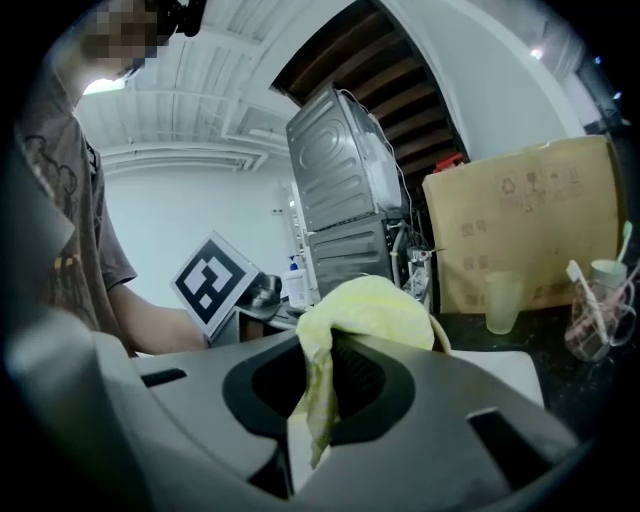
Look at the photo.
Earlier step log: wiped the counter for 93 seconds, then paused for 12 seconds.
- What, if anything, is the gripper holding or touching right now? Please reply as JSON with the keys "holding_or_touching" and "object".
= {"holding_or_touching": true, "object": "yellow cloth"}
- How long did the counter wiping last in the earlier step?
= The counter was wiped for 93 seconds.
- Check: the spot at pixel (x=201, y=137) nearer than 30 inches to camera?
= No
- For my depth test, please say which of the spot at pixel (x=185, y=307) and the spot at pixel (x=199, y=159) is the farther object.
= spot at pixel (x=199, y=159)
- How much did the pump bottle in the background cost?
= Can't tell from the photo.
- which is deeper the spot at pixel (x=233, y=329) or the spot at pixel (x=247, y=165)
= spot at pixel (x=247, y=165)
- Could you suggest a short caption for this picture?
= Gripper's-eye view of a cluttered workspace
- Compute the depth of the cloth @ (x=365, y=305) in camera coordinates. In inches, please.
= 3.8
